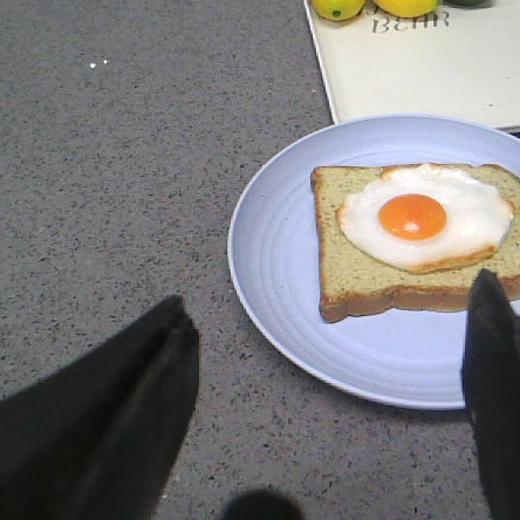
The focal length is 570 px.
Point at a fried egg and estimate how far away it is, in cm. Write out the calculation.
Position in the image: (424, 218)
Edge pixels: (343, 231), (510, 203)
Apparent size = √((510 − 343)² + (231 − 203)²) = 169 px
Actual size ≈ 10.4 cm
Distance from the camera = focal length × actual size / apparent size = 570 × 10.4 / 169 = 35.1 cm
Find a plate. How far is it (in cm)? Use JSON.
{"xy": [397, 356], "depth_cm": 31.3}
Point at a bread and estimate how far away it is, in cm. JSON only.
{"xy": [358, 285], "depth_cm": 32.2}
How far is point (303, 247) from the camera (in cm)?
36.6
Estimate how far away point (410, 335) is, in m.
0.323
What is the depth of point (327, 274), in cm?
32.8
